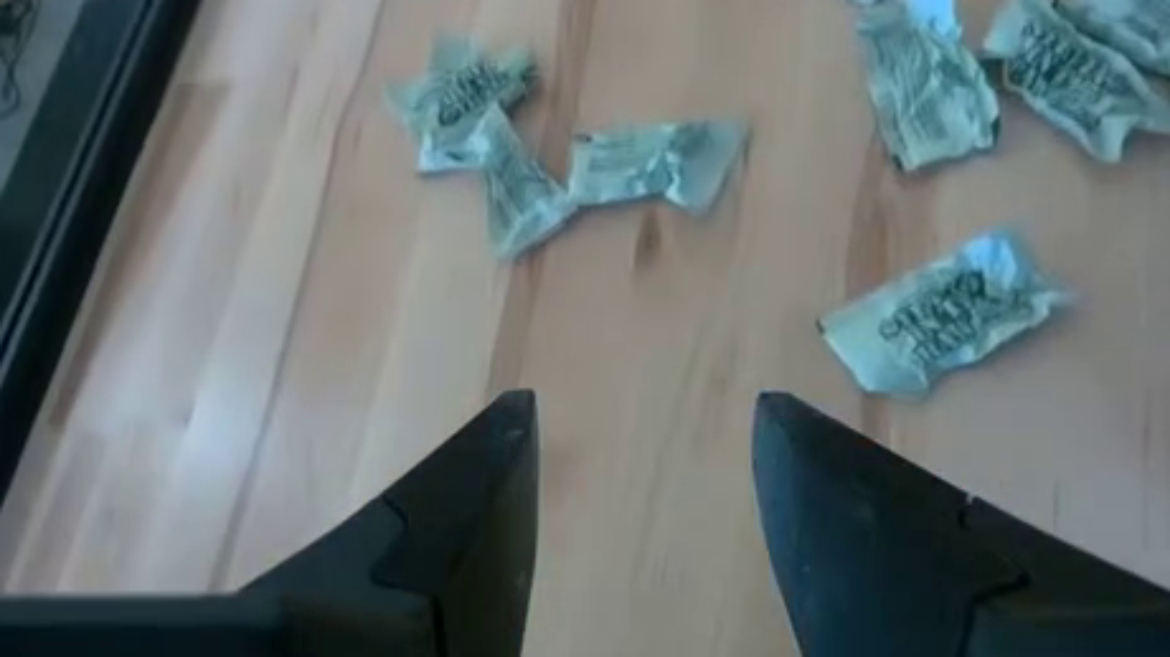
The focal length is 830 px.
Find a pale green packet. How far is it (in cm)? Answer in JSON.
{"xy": [1143, 8], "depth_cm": 21.2}
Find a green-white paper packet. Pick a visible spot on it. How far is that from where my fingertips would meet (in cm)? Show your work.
Where the fingertips would meet: at (649, 427), depth ≈ 11.0 cm
Green-white paper packet: at (925, 328), depth ≈ 20.5 cm
Forward = object depth − fingertip depth = 20.5 − 11.0 = 9.5 cm
Right of the fingertips ≈ 7.8 cm
Down from the fingertips ≈ -0.8 cm
Straight-line distance = √(forward² + right² + down²) = √(9.5² + 7.8² + (-0.8)²) = 12.3 cm
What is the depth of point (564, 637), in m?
0.223
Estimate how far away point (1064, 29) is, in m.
0.218
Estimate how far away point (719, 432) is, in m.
0.225
